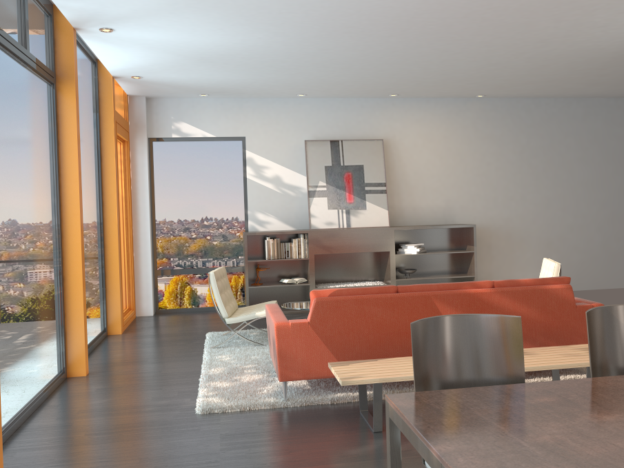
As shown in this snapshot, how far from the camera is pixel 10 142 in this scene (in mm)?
4358

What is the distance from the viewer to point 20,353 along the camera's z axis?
4443mm

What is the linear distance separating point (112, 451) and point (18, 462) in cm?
53

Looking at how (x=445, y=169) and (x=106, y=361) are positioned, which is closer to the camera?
(x=106, y=361)

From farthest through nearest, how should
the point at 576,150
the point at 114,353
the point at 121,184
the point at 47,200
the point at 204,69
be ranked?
the point at 576,150
the point at 121,184
the point at 204,69
the point at 114,353
the point at 47,200

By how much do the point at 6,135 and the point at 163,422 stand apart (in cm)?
227

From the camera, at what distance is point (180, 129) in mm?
8964

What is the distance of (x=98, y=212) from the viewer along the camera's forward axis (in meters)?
7.37

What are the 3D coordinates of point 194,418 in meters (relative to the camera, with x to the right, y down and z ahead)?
(-0.82, 1.29, 4.34)

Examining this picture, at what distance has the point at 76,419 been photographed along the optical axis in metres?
4.41

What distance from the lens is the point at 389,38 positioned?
20.0ft

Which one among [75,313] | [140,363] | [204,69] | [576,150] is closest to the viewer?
[75,313]

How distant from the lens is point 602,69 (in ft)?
25.6

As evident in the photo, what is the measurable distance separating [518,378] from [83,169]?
5408mm

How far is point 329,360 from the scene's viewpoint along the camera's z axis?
452 centimetres

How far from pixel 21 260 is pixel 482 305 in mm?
3427

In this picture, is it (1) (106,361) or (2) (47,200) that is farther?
(1) (106,361)

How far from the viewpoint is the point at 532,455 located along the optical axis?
1739 mm

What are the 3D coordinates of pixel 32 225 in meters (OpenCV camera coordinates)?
(-2.18, -0.07, 4.81)

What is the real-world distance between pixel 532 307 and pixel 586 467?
3165 mm

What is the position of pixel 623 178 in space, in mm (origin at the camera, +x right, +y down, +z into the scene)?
(5159, -913, 10009)

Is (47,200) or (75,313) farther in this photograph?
(75,313)

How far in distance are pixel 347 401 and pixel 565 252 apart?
262 inches
